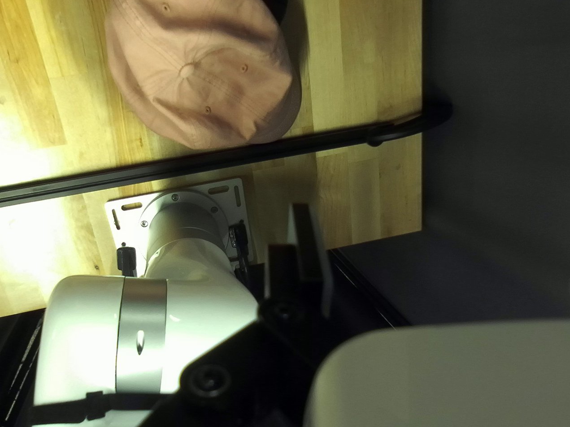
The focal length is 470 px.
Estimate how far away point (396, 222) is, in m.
0.722
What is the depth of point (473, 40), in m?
0.553
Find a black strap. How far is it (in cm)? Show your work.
Location: (82, 405)
Edge pixels: (30, 417), (159, 393)
Apparent size = √((159 − 30)² + (417 − 393)²) = 131 px
Real size ≈ 9.7 cm
Distance from the camera = focal length × real size ÷ apparent size = 470 × 9.7 ÷ 131 = 34.8 cm
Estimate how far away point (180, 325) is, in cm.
37.1
